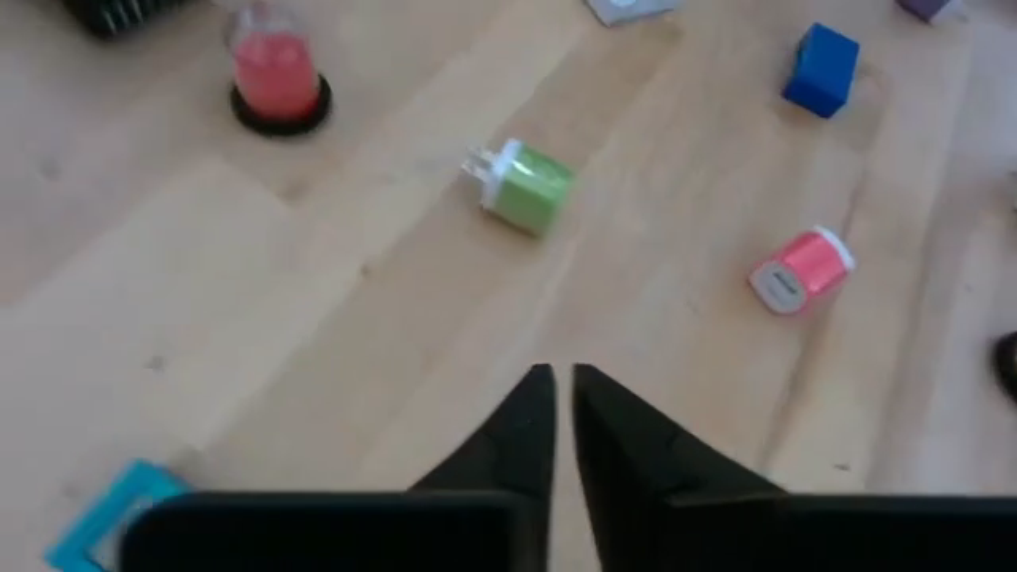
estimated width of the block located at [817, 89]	0.038 m
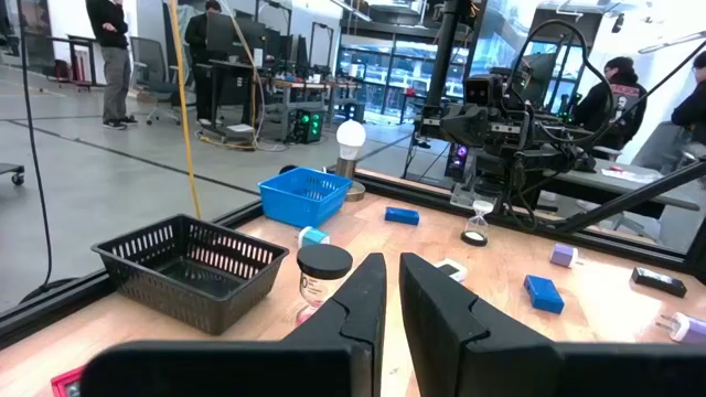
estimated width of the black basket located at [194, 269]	0.155 m
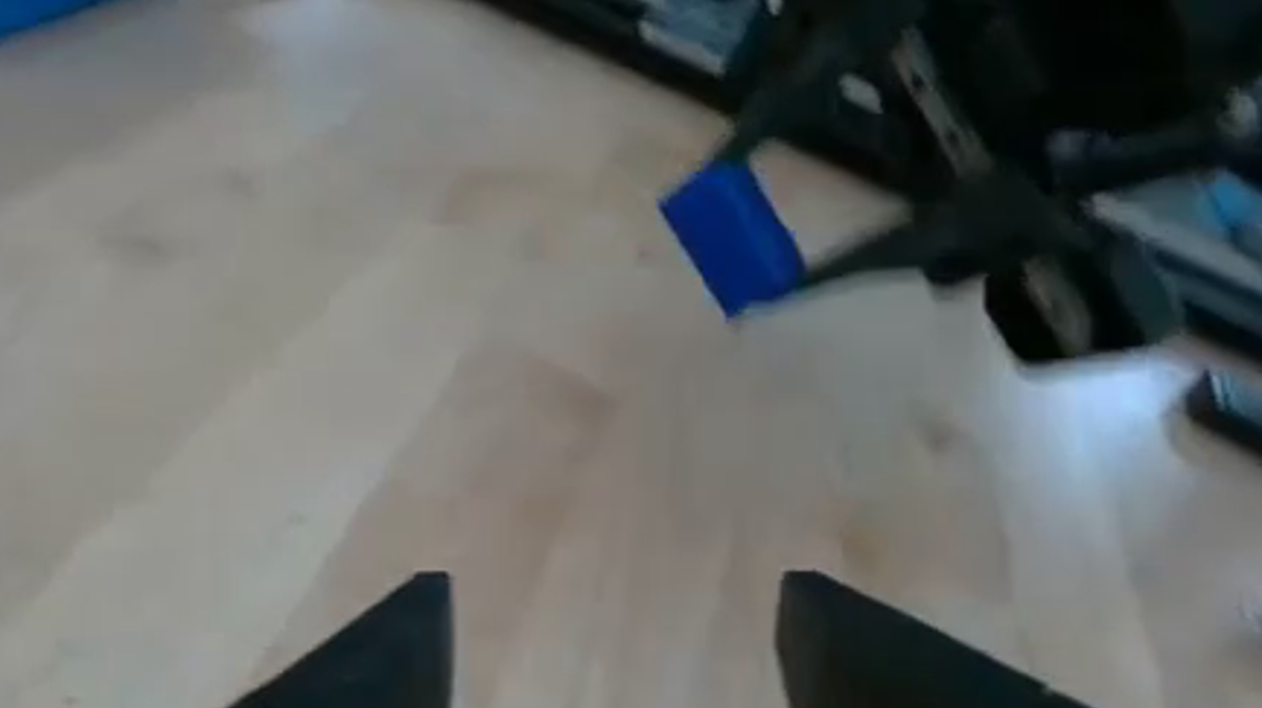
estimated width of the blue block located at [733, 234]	0.024 m
